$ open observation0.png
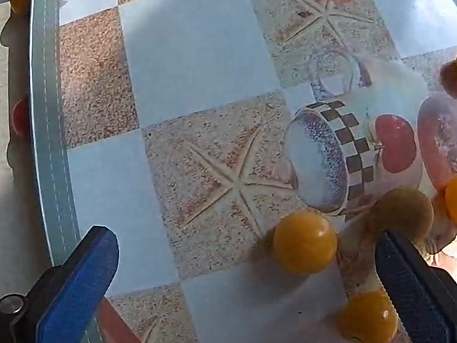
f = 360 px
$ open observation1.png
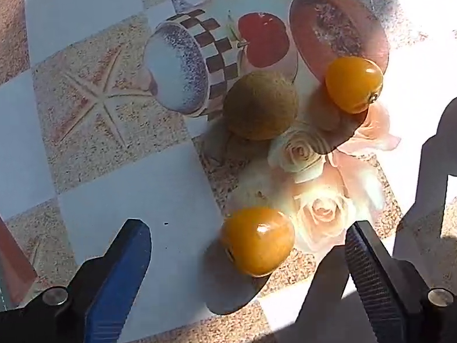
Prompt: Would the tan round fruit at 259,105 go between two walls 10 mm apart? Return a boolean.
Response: false

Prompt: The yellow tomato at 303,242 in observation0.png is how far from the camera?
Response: approx. 122 mm

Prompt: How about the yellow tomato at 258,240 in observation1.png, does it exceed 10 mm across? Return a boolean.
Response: true

